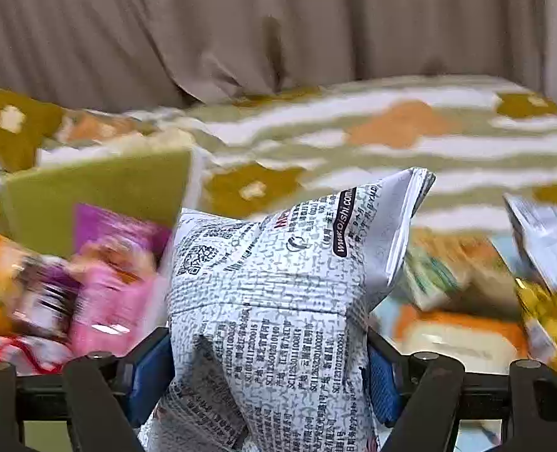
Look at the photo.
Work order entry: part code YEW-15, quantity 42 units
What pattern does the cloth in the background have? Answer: Wavy stripes with coloured patches
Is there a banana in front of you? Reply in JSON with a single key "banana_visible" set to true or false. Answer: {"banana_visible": false}
Report the depth value at the spot at pixel column 209, row 70. (in m) Number only. Answer: 1.41
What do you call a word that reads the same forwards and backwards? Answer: A word that reads the same in both directions is called a palindrome.
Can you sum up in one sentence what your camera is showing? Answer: A white packet covered in dark printed text is held up between gripper fingers, with a box of colourful packets on the left, more packages on the right and a striped cloth behind.
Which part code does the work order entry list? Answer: YEW-15
